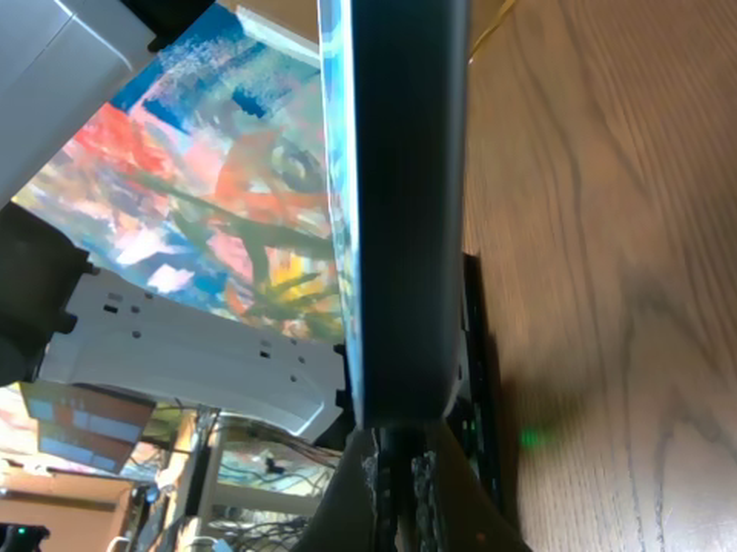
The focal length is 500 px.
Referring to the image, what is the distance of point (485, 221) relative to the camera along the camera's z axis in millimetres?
580

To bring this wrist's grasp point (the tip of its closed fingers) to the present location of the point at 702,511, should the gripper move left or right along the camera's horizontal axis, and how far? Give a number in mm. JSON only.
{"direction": "right", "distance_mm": 191}

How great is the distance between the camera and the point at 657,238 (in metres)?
0.363

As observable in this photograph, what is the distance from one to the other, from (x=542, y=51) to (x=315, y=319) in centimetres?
103.0

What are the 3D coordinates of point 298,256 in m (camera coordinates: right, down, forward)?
(-0.168, -0.046, 1.213)

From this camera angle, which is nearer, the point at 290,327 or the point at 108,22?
the point at 108,22

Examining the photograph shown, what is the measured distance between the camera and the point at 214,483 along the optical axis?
4.412 feet

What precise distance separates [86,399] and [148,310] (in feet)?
4.783

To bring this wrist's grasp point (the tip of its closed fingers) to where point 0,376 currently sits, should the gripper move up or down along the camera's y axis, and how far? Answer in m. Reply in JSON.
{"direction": "down", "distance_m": 0.021}

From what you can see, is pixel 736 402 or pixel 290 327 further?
pixel 290 327

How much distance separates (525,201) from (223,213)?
0.749 metres

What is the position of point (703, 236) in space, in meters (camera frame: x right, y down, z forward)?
(0.229, -0.027, 0.330)

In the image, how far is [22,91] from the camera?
20.1 centimetres

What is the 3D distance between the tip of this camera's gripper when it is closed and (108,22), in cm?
18.6

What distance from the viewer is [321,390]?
0.375 meters

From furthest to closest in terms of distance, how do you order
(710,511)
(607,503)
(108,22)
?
1. (607,503)
2. (710,511)
3. (108,22)

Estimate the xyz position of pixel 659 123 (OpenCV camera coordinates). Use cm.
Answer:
(23.7, -12.4, 39.4)

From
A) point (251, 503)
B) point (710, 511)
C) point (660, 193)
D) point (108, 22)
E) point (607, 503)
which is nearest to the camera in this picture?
point (108, 22)

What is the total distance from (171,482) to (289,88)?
139.8 cm

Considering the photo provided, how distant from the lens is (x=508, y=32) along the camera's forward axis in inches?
26.37

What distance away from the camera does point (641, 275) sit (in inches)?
14.43

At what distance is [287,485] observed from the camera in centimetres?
239.6

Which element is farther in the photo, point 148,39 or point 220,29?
point 220,29

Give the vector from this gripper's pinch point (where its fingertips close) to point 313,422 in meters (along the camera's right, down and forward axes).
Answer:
(-0.043, 0.075, 0.278)

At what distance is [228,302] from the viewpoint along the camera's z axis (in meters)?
1.407

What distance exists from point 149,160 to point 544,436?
0.876 meters

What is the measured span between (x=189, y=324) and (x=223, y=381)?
0.045 m
